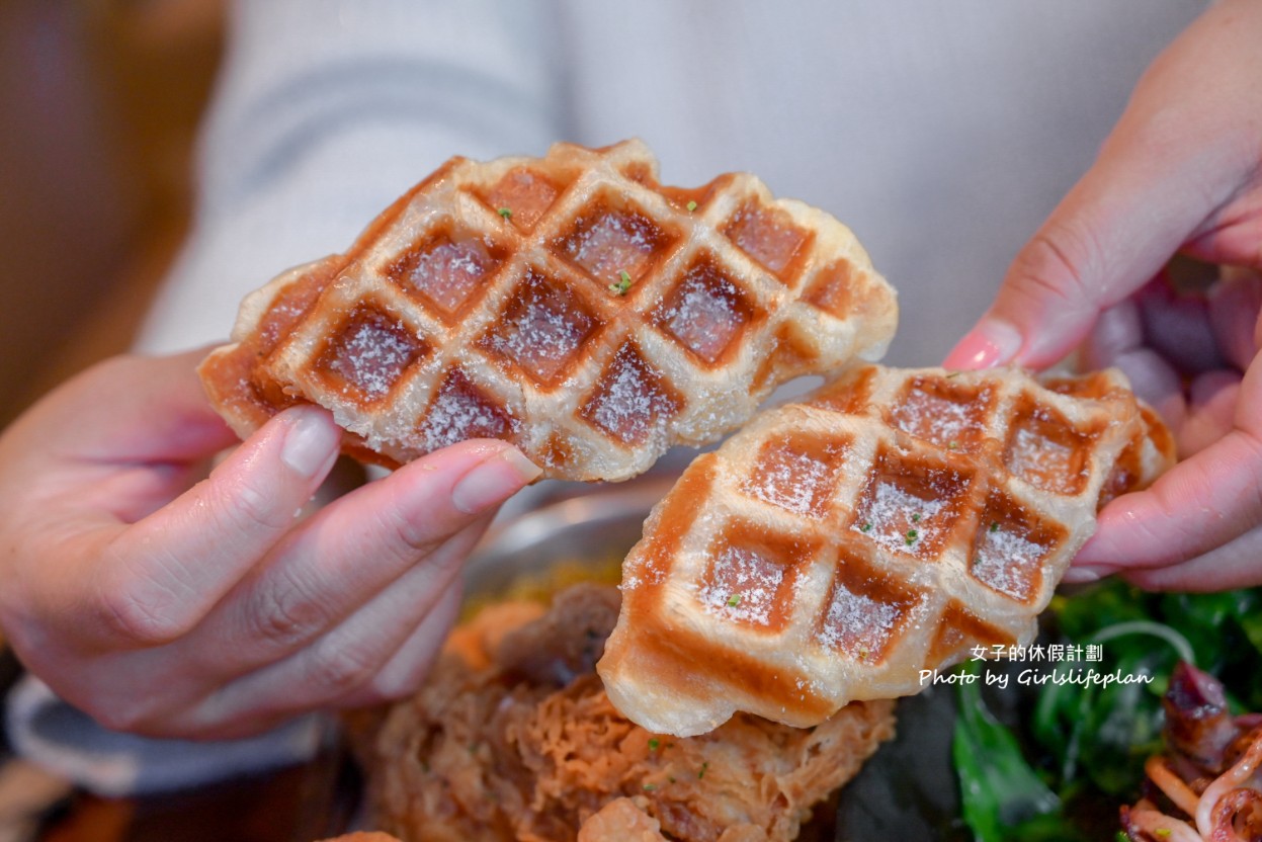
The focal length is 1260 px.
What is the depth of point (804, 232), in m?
0.22
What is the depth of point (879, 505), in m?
0.21
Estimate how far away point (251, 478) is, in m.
0.20
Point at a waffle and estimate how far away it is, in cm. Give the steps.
Position in the image: (560, 312)
Endpoints: (205, 362), (882, 281)
Apparent span = √((882 − 205)² + (362 − 281)²) = 682 px
Actual span ≈ 11.3 cm
Depth = focal length × actual span ÷ apparent span = 1260 × 11.3 ÷ 682 = 20.9 cm
